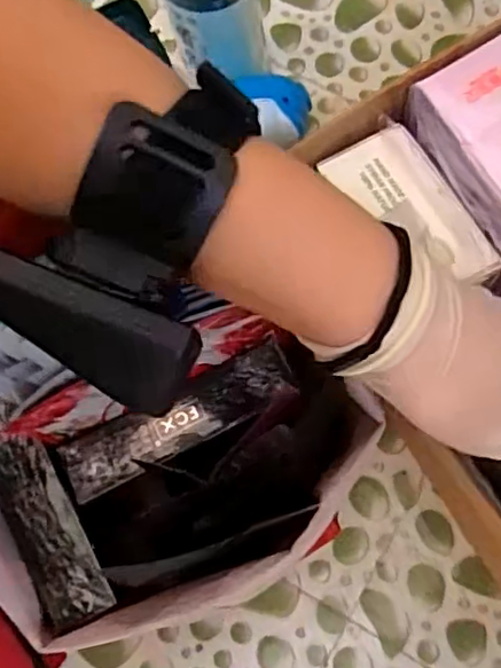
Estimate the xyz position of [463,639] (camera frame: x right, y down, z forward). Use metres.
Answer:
(0.123, 0.176, 0.395)

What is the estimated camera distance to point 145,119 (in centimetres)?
18.8

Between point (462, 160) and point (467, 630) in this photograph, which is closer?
point (462, 160)

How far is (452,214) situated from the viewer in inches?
12.83

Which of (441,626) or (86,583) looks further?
(441,626)

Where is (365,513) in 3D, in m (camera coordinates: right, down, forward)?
(0.070, 0.108, 0.418)

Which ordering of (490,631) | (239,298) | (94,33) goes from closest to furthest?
(94,33), (239,298), (490,631)

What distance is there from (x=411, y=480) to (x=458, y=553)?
1.97 inches

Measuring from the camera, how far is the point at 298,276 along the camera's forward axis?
0.200 m

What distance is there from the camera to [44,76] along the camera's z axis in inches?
7.69

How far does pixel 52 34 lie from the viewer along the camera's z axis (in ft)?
0.628

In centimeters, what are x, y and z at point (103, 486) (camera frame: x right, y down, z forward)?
(-6.4, 6.8, 32.4)

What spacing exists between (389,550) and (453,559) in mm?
38

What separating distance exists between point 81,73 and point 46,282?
60 millimetres

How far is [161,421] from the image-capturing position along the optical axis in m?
0.327

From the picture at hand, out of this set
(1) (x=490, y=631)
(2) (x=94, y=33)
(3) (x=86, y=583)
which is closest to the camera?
(2) (x=94, y=33)

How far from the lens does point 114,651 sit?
418mm

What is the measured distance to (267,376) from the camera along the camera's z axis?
32.3 cm

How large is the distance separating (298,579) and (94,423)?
0.168 m

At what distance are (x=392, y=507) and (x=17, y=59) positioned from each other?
0.322 metres

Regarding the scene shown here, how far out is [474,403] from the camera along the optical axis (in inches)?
8.53

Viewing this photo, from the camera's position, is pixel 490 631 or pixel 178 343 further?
pixel 490 631

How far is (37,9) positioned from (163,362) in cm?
10.1
